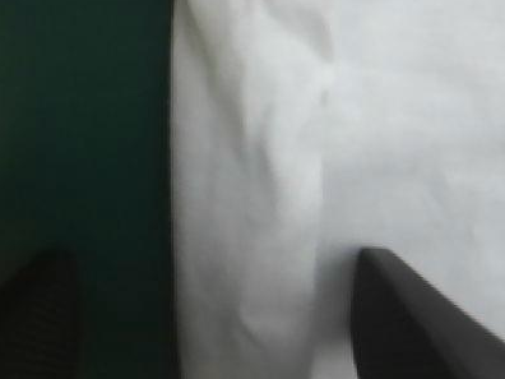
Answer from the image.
Q1. To point the jaws dead-on at the soft rolled ridge @ (251, 172), how much should they move horizontally and vertically in the tool frame?
A1. Right: 0.5 cm; up: 2.6 cm.

Q2. distance camera the soft rolled ridge @ (251, 172)
A2. 11.0 cm.

